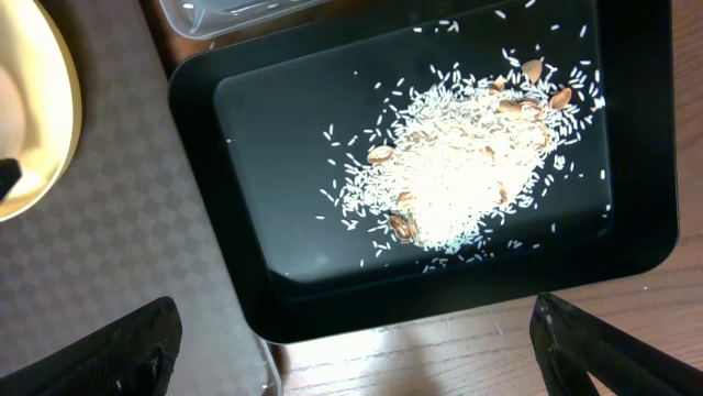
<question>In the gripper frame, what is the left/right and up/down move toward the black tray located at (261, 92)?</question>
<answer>left by 5.8 cm; up by 3.5 cm</answer>
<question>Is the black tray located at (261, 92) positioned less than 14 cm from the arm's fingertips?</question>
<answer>no</answer>
